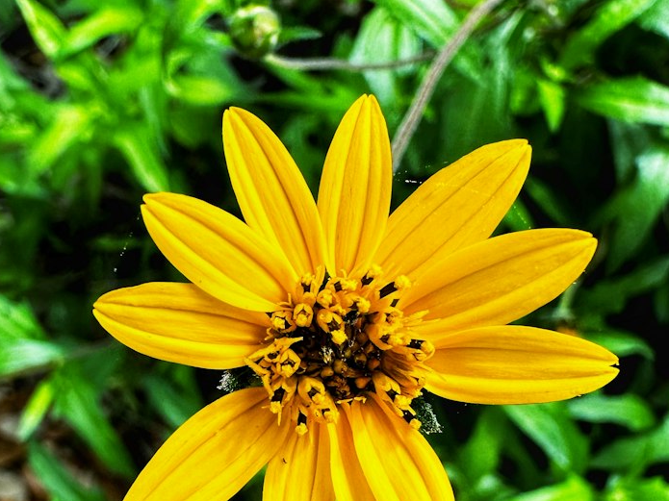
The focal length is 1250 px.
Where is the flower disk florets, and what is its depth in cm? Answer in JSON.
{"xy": [342, 348], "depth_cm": 11.0}
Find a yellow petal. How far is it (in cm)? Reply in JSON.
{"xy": [517, 365], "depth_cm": 10.4}
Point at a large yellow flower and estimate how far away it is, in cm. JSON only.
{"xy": [346, 337], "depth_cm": 11.0}
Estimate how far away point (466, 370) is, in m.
0.108
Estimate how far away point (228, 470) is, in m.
0.104
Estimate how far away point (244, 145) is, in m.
0.100
